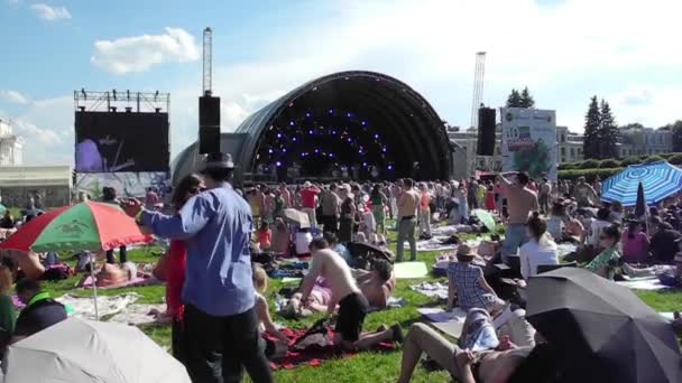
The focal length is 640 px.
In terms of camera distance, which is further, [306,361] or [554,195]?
[554,195]

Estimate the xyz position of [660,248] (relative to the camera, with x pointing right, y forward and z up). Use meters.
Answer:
(5.35, 10.72, -0.95)

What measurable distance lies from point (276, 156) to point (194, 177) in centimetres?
3548

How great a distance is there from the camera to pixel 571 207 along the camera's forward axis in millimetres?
16578

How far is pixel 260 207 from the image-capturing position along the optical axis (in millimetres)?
16938

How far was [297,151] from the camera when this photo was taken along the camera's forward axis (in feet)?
135

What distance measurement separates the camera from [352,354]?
6.06 meters

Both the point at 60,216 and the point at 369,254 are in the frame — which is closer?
the point at 60,216

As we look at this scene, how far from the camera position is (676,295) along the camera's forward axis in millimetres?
8477

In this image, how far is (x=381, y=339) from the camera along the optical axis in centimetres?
624

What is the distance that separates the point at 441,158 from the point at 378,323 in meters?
29.2

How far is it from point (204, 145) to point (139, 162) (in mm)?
6453

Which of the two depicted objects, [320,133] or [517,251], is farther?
[320,133]

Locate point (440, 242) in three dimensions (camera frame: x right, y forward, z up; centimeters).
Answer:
(231, 1486, -119)

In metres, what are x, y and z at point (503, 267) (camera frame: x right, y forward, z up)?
(2.02, 7.96, -0.94)

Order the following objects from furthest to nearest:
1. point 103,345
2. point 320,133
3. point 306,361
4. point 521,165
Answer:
point 320,133
point 521,165
point 306,361
point 103,345

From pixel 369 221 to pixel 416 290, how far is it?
5.71 m

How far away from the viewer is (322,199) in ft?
50.2

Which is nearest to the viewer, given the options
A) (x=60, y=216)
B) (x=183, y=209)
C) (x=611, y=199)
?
(x=183, y=209)

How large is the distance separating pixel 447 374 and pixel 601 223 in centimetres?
679

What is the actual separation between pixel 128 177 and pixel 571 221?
21342mm

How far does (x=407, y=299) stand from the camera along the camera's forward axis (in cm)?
857

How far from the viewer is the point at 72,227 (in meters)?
4.78
